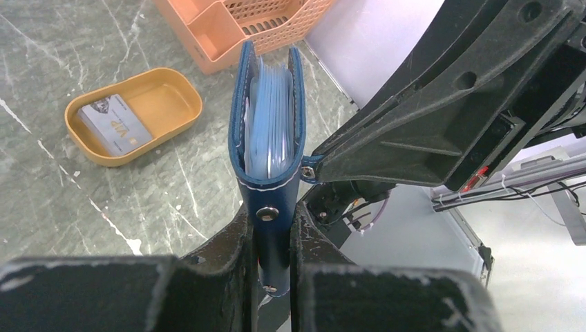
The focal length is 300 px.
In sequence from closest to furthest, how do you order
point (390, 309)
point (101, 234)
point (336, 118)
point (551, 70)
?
point (390, 309), point (551, 70), point (101, 234), point (336, 118)

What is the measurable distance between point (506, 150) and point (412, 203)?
2.215 feet

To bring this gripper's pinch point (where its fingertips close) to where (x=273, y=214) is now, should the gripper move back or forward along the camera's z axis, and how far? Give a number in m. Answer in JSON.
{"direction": "back", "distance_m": 0.055}

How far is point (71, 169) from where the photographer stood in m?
0.403

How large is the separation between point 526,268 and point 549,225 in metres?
0.196

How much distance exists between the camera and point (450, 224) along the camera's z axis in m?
0.860

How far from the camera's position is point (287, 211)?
3.81 inches

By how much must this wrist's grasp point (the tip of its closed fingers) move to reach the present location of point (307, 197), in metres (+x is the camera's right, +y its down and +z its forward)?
(0.036, 0.042, 0.459)

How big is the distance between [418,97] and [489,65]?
0.031 m

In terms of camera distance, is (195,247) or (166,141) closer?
(195,247)

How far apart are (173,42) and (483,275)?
39.80 inches

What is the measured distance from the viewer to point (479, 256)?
0.890 m

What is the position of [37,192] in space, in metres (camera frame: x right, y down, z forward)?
(-0.324, 0.031, 0.375)

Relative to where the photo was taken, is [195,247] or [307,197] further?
[307,197]

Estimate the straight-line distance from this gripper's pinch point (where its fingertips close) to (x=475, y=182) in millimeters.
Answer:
113

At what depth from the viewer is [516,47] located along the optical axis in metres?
0.122

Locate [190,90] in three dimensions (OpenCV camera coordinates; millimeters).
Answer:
(-173, -132, 505)

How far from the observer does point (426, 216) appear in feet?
2.643

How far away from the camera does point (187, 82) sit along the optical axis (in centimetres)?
49.9

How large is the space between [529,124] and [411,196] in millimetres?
686

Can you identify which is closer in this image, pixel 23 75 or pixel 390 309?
pixel 390 309

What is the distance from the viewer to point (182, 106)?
0.518 meters

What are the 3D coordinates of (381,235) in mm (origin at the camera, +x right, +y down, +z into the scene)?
(204, 155, 685)

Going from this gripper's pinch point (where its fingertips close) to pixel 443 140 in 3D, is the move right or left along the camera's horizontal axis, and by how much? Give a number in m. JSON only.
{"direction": "right", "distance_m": 0.088}

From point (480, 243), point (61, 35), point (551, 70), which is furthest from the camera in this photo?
point (480, 243)

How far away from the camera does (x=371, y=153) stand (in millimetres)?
152

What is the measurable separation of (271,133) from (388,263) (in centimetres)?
65.6
